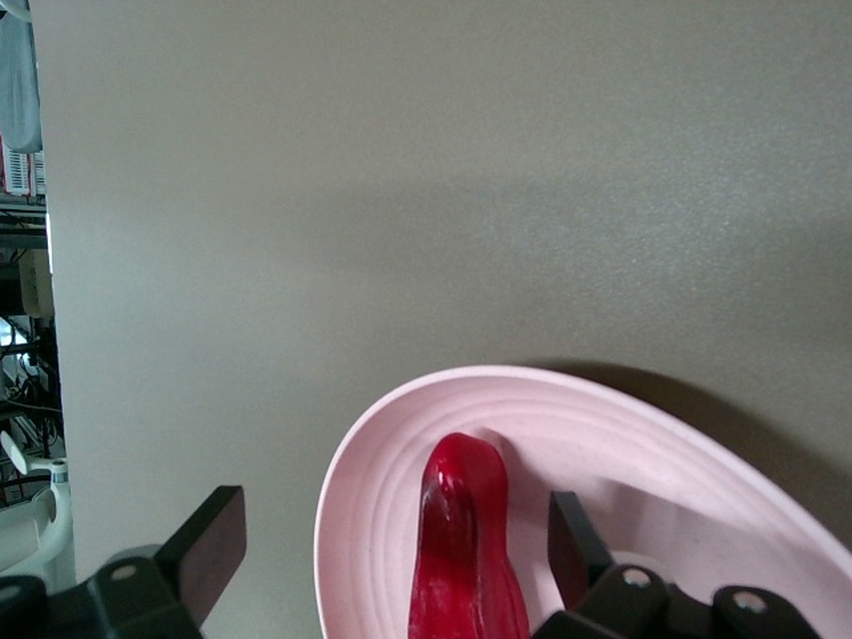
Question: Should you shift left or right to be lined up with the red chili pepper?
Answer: Right

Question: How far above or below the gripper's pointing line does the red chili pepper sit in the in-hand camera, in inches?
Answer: 0.4 in down

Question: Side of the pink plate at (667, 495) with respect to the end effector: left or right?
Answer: Right

